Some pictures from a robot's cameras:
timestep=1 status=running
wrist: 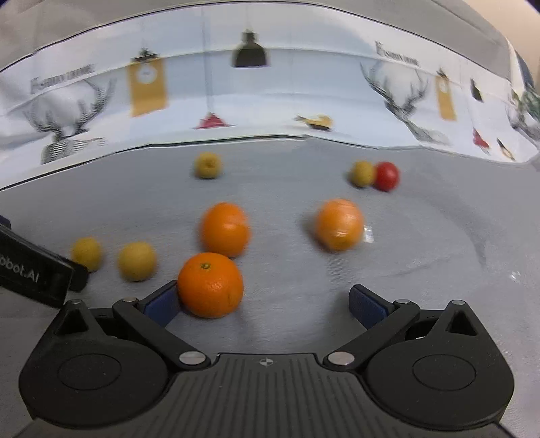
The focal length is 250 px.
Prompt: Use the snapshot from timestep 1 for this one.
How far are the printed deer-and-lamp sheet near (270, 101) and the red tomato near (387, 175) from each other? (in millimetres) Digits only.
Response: 232

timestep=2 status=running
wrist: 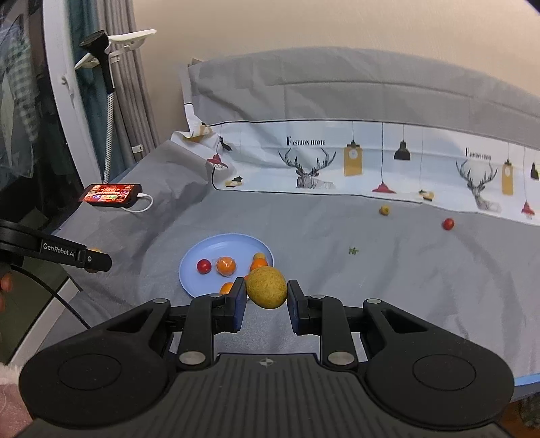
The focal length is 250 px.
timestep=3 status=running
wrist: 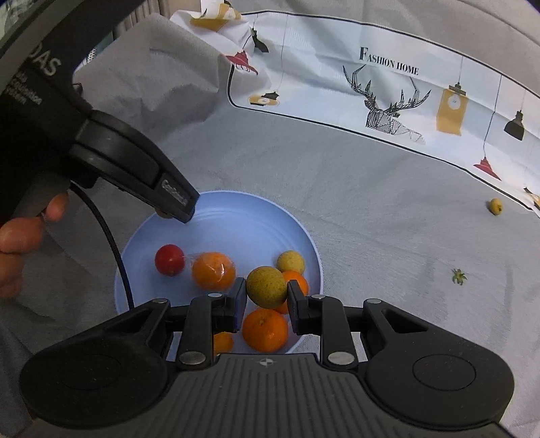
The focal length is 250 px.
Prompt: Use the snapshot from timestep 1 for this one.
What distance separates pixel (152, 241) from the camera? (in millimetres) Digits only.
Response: 170

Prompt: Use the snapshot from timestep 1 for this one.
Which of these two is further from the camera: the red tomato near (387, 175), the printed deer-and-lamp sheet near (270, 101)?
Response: printed deer-and-lamp sheet

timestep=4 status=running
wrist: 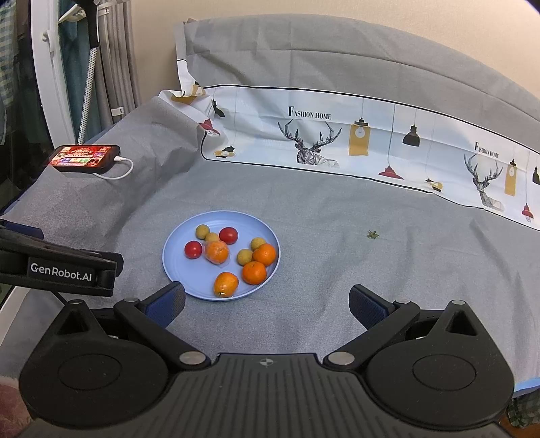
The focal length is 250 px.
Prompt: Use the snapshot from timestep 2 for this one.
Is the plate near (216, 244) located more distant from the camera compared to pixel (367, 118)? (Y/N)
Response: N

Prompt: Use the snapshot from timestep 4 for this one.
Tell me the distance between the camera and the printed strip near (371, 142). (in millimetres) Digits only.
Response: 681

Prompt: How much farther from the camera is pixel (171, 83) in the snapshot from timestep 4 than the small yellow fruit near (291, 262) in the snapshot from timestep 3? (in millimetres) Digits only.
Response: 670

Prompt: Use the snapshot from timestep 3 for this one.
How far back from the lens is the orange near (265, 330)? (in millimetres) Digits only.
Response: 187

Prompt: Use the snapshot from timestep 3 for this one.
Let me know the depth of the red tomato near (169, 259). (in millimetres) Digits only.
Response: 229

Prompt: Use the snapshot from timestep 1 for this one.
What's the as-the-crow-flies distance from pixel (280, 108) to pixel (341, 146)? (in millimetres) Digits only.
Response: 131

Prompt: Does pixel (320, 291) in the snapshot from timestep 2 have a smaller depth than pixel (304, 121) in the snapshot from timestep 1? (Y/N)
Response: N

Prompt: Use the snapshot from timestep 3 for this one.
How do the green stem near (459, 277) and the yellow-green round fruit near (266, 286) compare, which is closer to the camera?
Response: yellow-green round fruit

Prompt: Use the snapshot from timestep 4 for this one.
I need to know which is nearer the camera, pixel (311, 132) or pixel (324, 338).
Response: pixel (324, 338)

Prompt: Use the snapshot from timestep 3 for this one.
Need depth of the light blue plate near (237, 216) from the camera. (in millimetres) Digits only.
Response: 279

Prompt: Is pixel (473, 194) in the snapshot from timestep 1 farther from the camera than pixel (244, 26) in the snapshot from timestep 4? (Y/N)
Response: N

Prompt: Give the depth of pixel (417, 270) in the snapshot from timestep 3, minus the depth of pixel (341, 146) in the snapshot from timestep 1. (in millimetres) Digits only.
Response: -53

